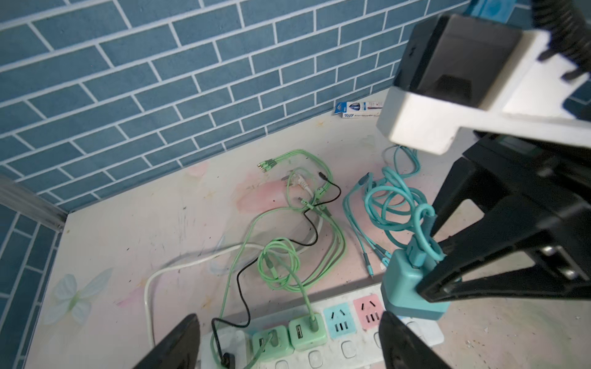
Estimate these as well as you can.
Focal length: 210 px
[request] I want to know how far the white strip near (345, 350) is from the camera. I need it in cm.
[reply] 25 centimetres or so.
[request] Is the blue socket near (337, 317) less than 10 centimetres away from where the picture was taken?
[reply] No
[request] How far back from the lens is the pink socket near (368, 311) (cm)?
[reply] The pink socket near (368, 311) sits about 27 centimetres away.
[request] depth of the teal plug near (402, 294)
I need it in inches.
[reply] I'd estimate 6 inches.
